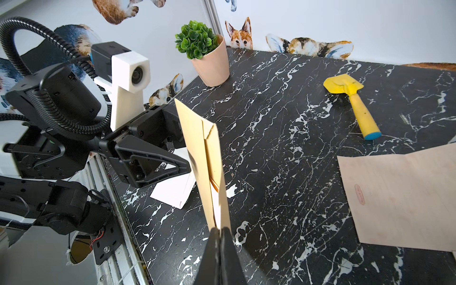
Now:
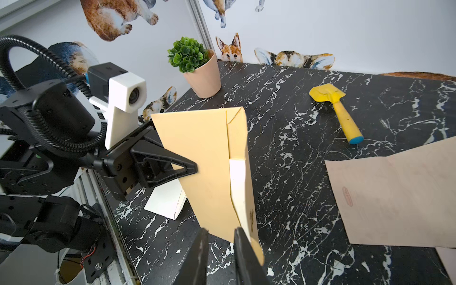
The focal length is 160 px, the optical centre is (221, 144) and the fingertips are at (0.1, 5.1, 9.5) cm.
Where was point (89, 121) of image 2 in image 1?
[96, 105]
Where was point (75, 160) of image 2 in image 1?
[84, 143]
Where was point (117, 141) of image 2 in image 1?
[121, 123]
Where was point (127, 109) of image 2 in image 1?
[130, 88]
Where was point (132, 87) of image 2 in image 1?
[134, 65]
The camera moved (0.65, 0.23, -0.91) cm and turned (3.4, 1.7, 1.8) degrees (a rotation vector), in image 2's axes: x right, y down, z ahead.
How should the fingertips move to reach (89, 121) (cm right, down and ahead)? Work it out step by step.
In image 1: (96, 105)
Lens distortion: small
Without the rotation = (96, 105) rotated by (-3.4, -1.7, -1.8) degrees = (89, 118)
Parallax in y = 118 − 121 = -3 px, too small to triangulate
Estimated depth ≈ 20.5 cm
Right of the camera = (x − centre x) × depth / focal length = (89 − 221) × 20.5 / 160 = -16.9 cm
Down from the camera = (y − centre y) × depth / focal length = (121 − 144) × 20.5 / 160 = -2.9 cm
Offset = (right, down, depth) − fingertips = (-16.9, -2.9, 20.5) − (0.1, 5.1, 9.5) = (-17.0, -8.0, 11.0) cm
If I closed now, would that point be between the fingertips? no
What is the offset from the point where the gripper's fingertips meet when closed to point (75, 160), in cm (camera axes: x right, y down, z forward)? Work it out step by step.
In image 1: (84, 143)
Lens distortion: small
Without the rotation = (84, 143) rotated by (-3.4, -1.7, -1.8) degrees = (75, 157)
Parallax in y = 157 − 160 = -3 px, too small to triangulate
Estimated depth ≈ 22.1 cm
Right of the camera = (x − centre x) × depth / focal length = (75 − 221) × 22.1 / 160 = -20.2 cm
Down from the camera = (y − centre y) × depth / focal length = (160 − 144) × 22.1 / 160 = 2.2 cm
Offset = (right, down, depth) − fingertips = (-20.2, 2.2, 22.1) − (0.1, 5.1, 9.5) = (-20.3, -2.9, 12.6) cm
If I closed now, would that point be between the fingertips? no
